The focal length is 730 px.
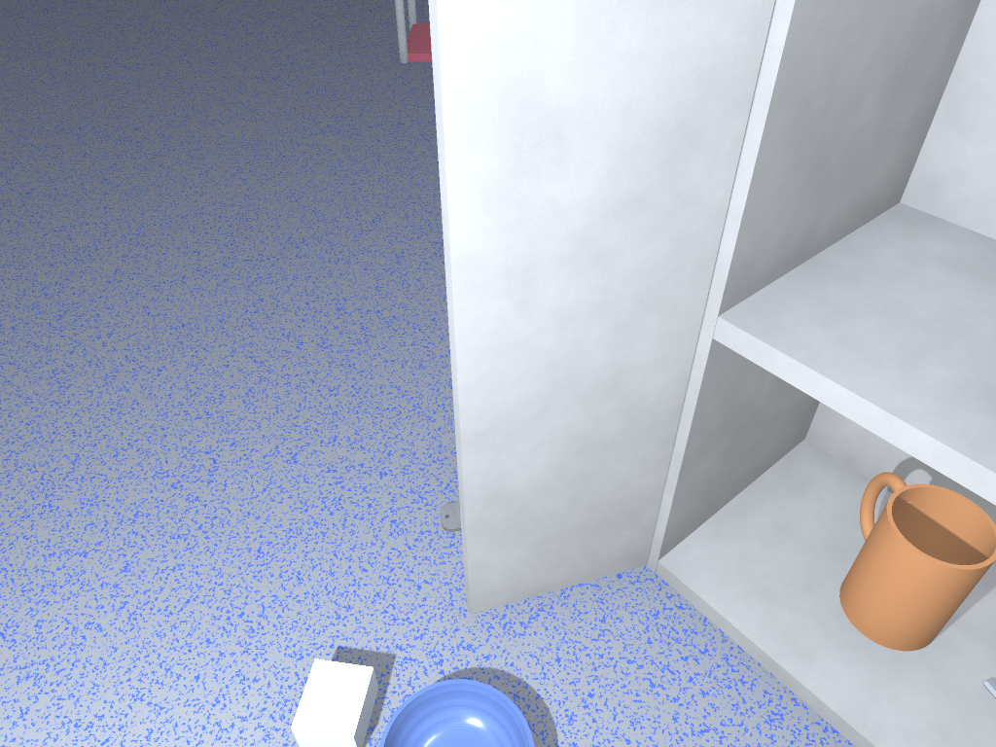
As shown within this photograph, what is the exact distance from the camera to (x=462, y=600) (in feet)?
1.836

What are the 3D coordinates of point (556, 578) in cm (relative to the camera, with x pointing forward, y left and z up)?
(55.1, -4.5, -15.5)

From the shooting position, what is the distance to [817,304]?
0.416 meters

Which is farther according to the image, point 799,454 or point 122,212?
point 122,212

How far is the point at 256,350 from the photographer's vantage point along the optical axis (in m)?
0.787

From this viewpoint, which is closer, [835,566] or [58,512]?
[835,566]

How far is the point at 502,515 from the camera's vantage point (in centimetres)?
47.9

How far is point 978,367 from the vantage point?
375mm

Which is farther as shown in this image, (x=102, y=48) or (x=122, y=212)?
(x=102, y=48)

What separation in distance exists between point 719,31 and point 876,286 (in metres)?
0.202

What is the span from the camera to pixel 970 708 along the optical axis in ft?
1.577

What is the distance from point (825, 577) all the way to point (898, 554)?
98 millimetres

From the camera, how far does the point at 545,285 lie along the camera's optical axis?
0.366 meters

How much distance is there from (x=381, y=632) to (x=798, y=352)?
355 mm

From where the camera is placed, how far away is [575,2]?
28.1cm

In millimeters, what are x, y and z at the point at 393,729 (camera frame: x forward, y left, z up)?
(465, 67, -228)

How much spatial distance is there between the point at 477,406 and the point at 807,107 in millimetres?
226
